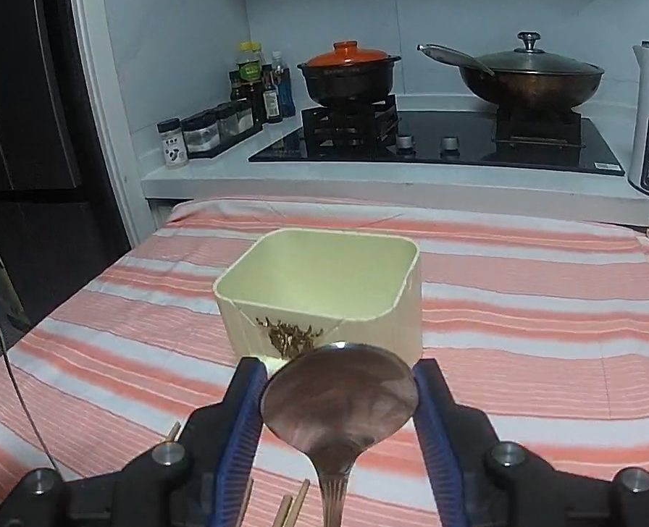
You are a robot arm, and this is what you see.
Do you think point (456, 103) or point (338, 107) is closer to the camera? point (338, 107)
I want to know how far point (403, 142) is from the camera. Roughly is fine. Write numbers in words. eight hundred twenty-nine millimetres
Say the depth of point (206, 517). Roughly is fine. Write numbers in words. sixty-five millimetres
